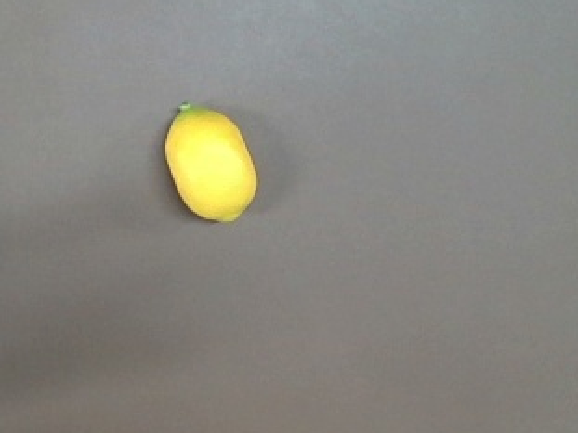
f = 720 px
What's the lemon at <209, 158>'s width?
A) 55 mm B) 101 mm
A) 55 mm
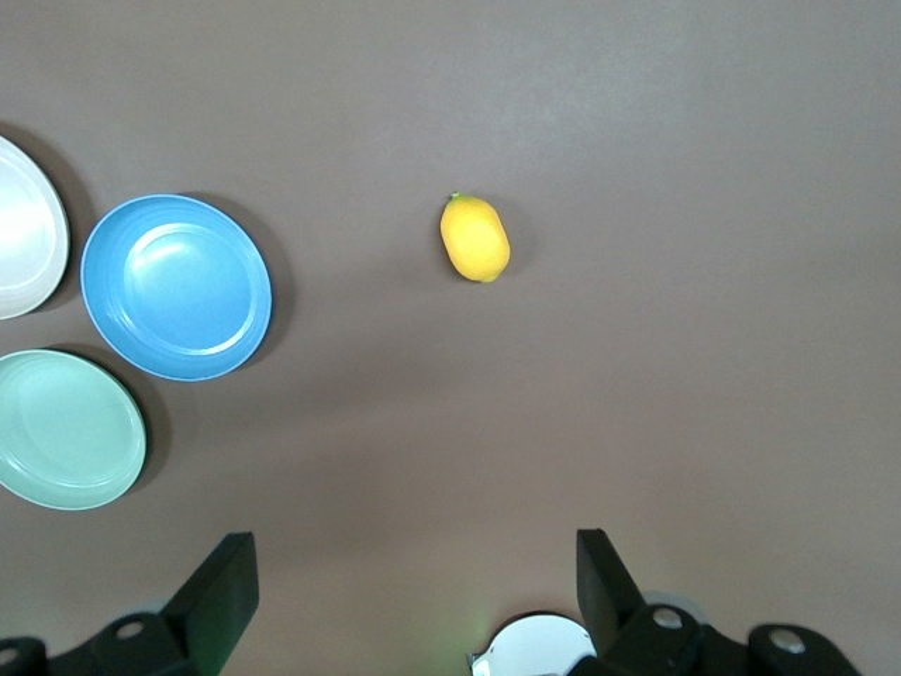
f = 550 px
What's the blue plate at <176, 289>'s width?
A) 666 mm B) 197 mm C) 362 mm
B) 197 mm
